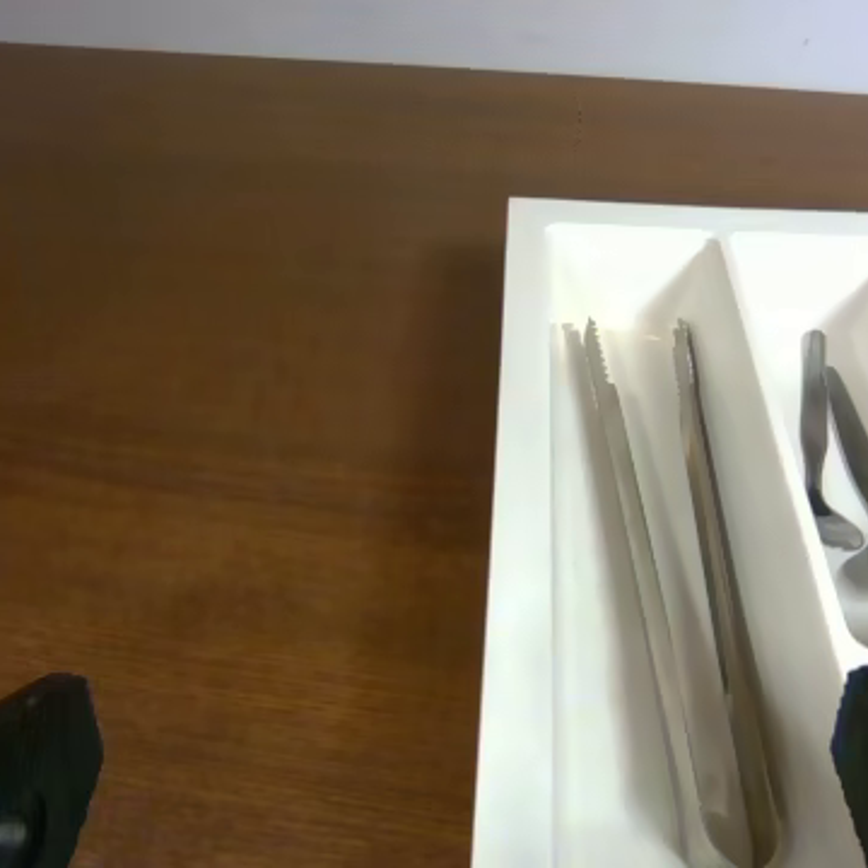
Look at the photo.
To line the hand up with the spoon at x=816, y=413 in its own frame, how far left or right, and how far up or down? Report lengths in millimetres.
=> 145 to the right, 64 down
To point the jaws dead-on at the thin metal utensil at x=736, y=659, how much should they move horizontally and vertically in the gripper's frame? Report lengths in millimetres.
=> 84 to the right, 100 down
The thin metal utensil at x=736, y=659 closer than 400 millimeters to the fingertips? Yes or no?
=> yes
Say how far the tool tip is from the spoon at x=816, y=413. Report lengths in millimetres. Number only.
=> 278
